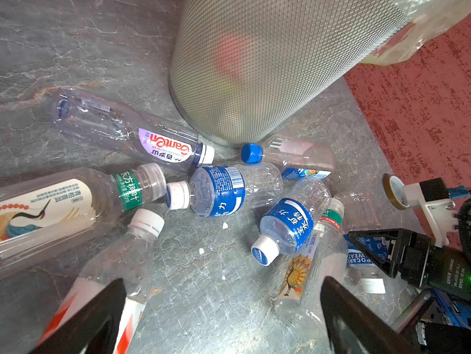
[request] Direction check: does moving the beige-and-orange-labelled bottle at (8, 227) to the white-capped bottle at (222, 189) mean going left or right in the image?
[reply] right
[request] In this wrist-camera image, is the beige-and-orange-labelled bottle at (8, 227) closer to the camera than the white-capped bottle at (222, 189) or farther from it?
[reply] closer
